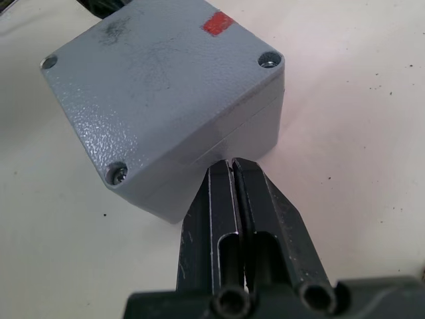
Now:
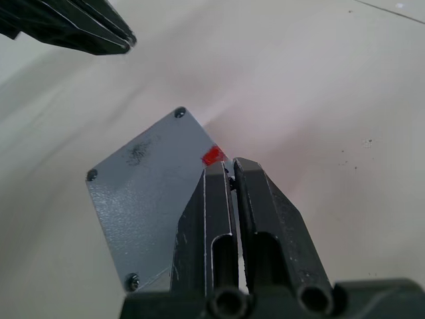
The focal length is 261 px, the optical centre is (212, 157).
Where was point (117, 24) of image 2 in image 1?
out of view
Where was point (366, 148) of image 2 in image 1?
[413, 72]
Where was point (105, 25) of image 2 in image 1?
out of view
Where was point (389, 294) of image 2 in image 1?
on the gripper
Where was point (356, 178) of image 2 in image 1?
[396, 104]
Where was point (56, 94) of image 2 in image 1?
out of view
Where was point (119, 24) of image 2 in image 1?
out of view
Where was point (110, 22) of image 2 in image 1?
out of view
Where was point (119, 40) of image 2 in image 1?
out of view
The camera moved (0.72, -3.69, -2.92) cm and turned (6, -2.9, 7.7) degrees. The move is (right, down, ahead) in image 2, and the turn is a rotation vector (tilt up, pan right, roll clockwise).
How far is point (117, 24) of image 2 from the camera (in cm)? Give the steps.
In image 1: out of view, so can't triangulate
Estimated depth ≈ 11.0 cm
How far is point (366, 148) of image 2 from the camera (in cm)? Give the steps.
In image 1: (413, 72)
Lens distortion: small
With the camera's turn undone = (413, 72) rotated by (-6, 2.9, -7.7) degrees = (416, 72)
Disparity in y = 72 − 148 = -76 px
Pixels from centre = 72 − 157 = -85 px
Depth = (focal length × move down − pixels from centre × move ahead) / disparity = (261 × (-3.69) − (-85) × (-2.92)) / (-76) = (-963.09 − 248.2) / (-76) = -1211.29 / (-76) = 15.9 cm
